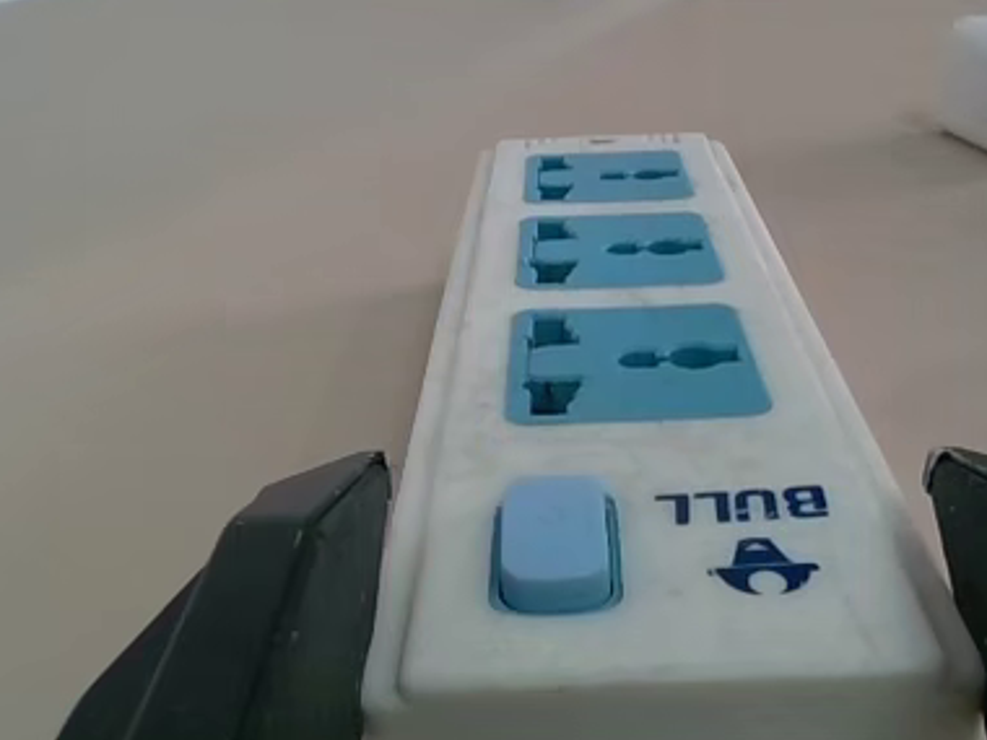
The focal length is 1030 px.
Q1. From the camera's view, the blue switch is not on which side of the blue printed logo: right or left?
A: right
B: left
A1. A: right

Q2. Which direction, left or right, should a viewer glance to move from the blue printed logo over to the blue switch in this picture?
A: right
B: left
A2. B: left

